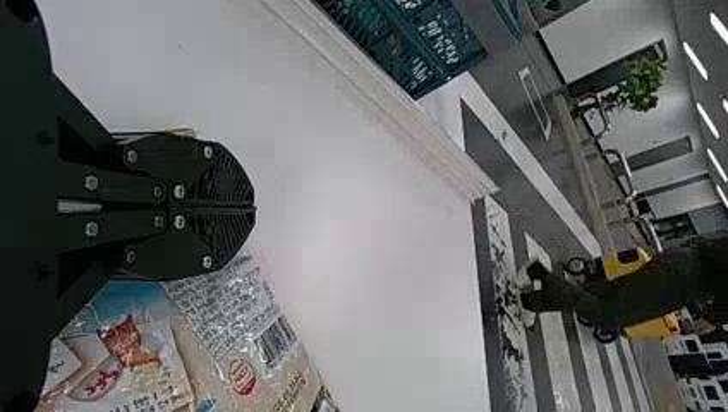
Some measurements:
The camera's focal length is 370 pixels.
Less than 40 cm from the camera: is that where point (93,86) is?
yes
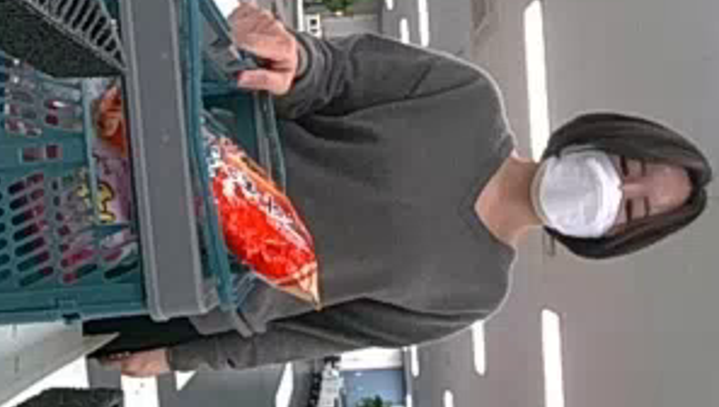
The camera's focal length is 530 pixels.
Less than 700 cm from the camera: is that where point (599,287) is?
yes
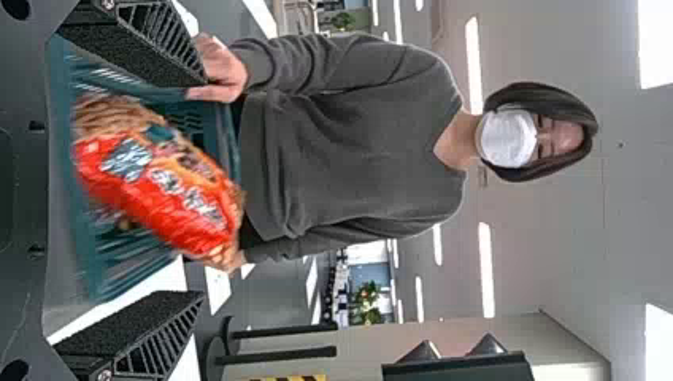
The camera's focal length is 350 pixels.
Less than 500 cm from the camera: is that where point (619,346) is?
yes
